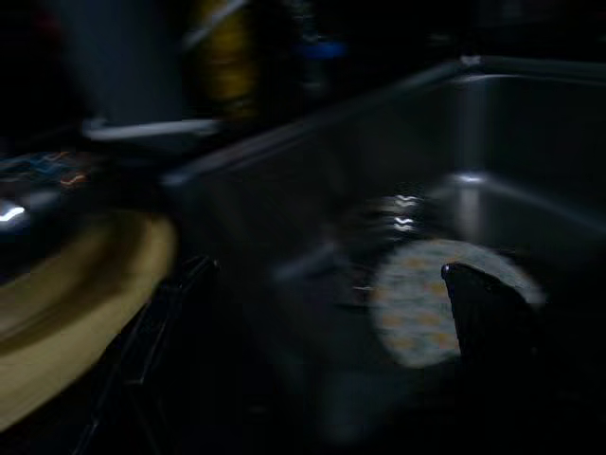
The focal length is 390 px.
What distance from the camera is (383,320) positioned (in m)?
0.438

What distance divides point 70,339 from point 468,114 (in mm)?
596

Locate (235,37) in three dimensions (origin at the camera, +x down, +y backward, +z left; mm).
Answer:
(-238, -492, 95)

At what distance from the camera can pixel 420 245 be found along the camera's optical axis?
0.496 m

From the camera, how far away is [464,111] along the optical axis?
1.975ft

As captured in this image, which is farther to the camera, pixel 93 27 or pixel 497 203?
pixel 497 203

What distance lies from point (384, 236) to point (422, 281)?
114 millimetres

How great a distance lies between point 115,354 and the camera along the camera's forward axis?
0.070 m

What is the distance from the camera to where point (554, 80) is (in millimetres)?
509

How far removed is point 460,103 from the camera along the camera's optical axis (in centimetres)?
59.5

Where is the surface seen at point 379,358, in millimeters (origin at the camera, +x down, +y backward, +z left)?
(153, -435, -79)

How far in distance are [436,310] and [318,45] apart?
0.366m

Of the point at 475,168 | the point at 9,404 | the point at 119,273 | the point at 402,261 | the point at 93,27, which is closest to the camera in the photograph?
the point at 9,404

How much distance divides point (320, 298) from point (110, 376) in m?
0.478

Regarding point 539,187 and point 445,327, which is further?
point 539,187

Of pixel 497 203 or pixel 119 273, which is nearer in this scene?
pixel 119 273

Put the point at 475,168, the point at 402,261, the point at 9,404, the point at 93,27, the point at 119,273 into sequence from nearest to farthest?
1. the point at 9,404
2. the point at 119,273
3. the point at 93,27
4. the point at 402,261
5. the point at 475,168

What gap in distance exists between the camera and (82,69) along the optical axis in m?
0.391

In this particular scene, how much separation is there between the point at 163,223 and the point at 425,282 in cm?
31.1

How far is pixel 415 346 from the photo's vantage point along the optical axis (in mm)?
414

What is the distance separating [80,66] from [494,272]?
19.98 inches

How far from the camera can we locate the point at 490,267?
46.1 cm

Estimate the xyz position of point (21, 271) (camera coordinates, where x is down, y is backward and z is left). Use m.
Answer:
(0.028, -0.216, 0.163)
